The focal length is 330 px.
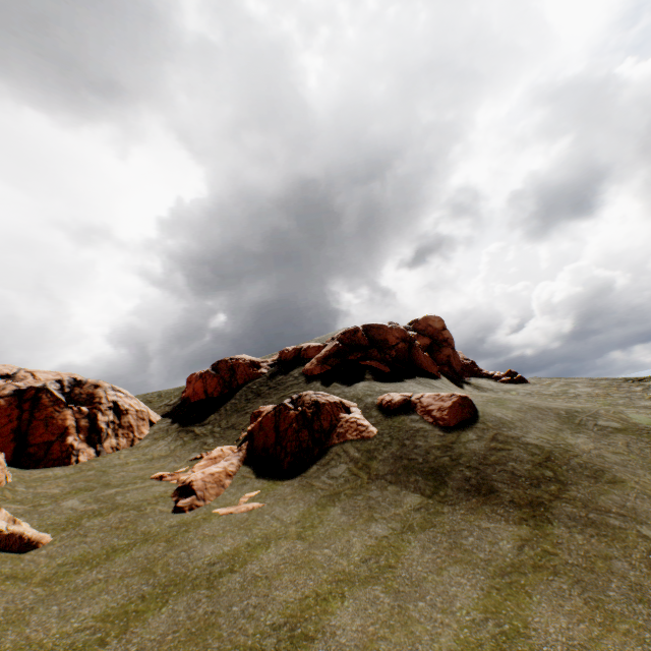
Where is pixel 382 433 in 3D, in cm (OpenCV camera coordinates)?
(284, 536, 1609)

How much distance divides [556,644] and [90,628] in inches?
386

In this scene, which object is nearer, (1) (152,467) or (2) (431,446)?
(2) (431,446)

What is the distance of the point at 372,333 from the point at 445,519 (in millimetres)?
18901

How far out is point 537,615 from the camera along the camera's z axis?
7.02m

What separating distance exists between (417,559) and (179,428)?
19.8 m

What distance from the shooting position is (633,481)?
11.2 meters

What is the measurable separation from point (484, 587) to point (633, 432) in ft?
42.7

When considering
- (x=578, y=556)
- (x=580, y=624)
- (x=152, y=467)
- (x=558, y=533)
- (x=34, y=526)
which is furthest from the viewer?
(x=152, y=467)

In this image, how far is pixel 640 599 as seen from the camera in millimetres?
7195

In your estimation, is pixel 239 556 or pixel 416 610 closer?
pixel 416 610

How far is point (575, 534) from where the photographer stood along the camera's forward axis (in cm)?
924

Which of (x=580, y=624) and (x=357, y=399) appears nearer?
(x=580, y=624)

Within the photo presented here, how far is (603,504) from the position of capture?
1020 cm

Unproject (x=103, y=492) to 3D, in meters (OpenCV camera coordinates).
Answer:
(-9.88, 7.44, 14.47)

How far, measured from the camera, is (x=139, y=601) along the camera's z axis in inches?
316

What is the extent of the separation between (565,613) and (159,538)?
1135 cm

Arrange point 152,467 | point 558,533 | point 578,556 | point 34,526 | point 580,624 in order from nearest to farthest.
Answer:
1. point 580,624
2. point 578,556
3. point 558,533
4. point 34,526
5. point 152,467

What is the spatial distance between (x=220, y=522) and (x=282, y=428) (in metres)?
6.11

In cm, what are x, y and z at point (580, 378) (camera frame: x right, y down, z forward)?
(5255, 1101, 6712)

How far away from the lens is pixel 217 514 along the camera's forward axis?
40.5 feet

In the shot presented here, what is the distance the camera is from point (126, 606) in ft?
25.8

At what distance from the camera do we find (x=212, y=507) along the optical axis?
13.0 m
